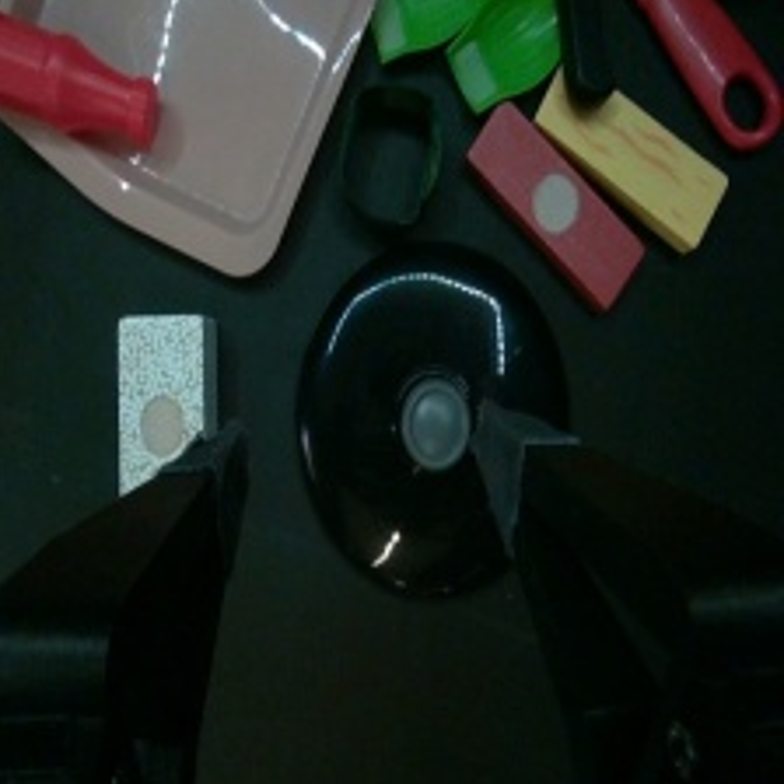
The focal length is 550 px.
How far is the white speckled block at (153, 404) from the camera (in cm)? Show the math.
Physical size ≈ 3.9 cm
Endpoints: (120, 404), (215, 404)
Apparent size = 215 - 120 = 95 px
Distance from the camera = focal length * physical size / apparent size = 550 * 3.9 / 95 = 22.6 cm
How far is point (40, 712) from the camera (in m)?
0.070
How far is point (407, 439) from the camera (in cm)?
20.2
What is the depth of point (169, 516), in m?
0.096
